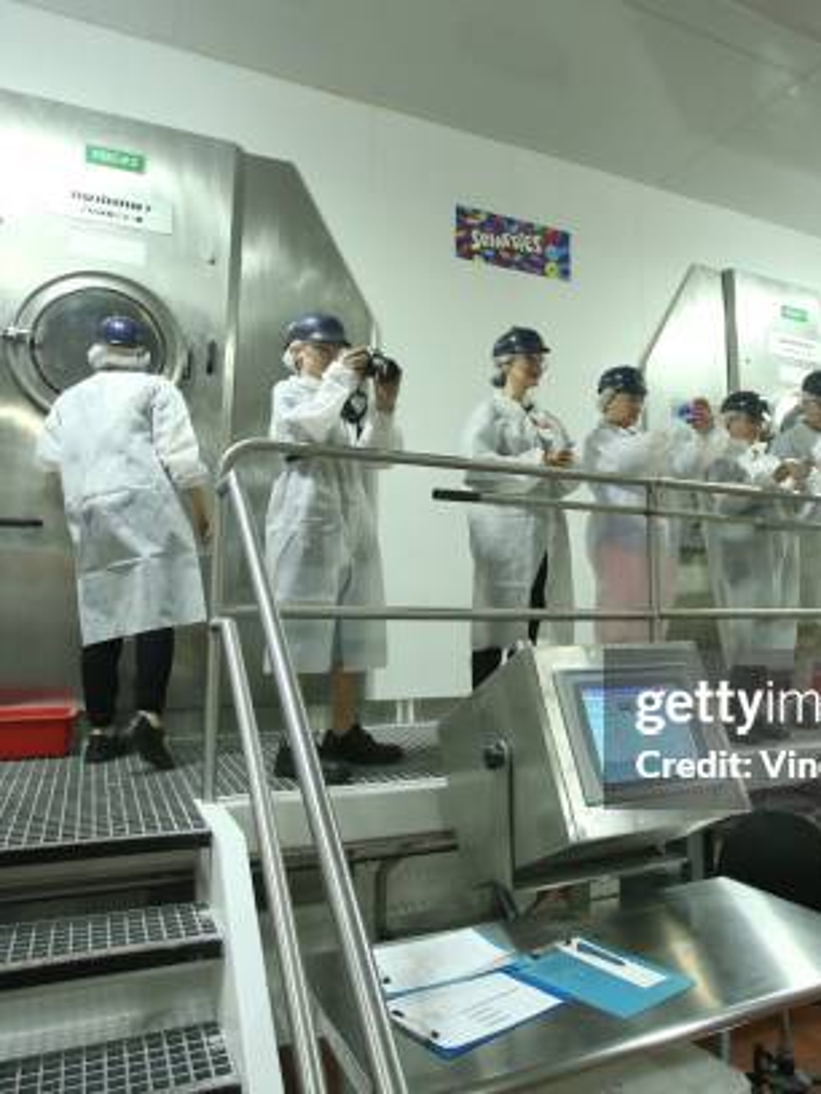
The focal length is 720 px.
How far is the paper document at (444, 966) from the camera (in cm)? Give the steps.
Edge pixels: (379, 981), (513, 949)
Actual size ≈ 25.0 cm
Apparent size = sqrt((513 - 379)^2 + (981 - 949)^2) = 138 px
Distance from the camera = focal length * actual size / apparent size = 720 * 25.0 / 138 = 130.4 cm
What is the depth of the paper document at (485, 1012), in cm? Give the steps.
Edge pixels: (403, 1031), (550, 993)
Actual size ≈ 24.0 cm
Apparent size = sqrt((550 - 403)^2 + (1031 - 993)^2) = 152 px
Distance from the camera = focal length * actual size / apparent size = 720 * 24.0 / 152 = 113.7 cm
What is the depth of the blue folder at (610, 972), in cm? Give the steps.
Edge pixels: (509, 966), (690, 985)
Actual size ≈ 31.0 cm
Apparent size = sqrt((690 - 509)^2 + (985 - 966)^2) = 182 px
Distance from the camera = focal length * actual size / apparent size = 720 * 31.0 / 182 = 122.6 cm
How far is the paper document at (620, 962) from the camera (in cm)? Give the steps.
Edge pixels: (564, 941), (660, 983)
Actual size ≈ 18.6 cm
Apparent size = sqrt((660 - 564)^2 + (983 - 941)^2) = 105 px
Distance from the camera = focal length * actual size / apparent size = 720 * 18.6 / 105 = 127.5 cm
